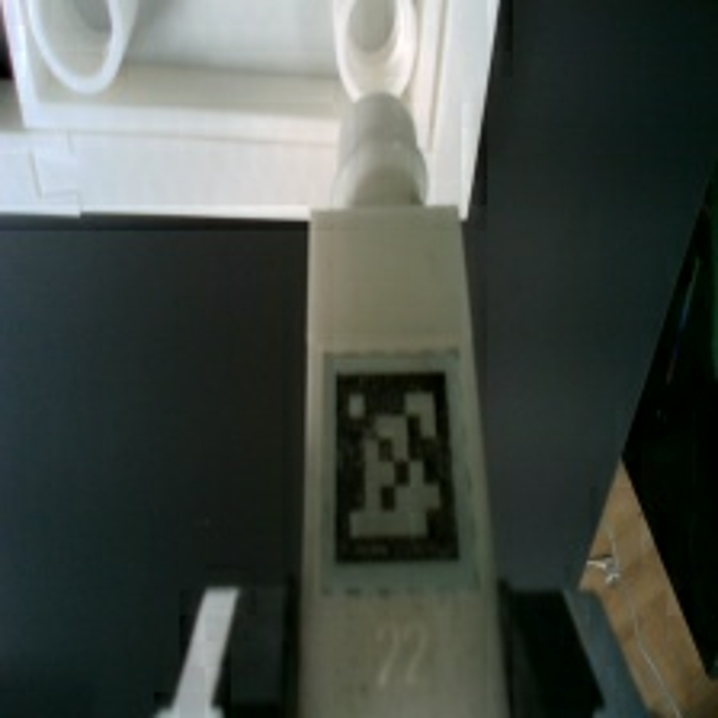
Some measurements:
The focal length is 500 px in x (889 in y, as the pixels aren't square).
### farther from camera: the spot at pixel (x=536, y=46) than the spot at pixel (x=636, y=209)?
no

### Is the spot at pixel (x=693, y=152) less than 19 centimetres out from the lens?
no

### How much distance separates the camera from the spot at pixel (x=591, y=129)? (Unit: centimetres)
26.1 centimetres

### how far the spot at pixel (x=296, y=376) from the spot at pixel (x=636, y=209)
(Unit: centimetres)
19.7 centimetres

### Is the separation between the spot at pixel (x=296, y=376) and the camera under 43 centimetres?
yes

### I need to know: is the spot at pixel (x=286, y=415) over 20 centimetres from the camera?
yes

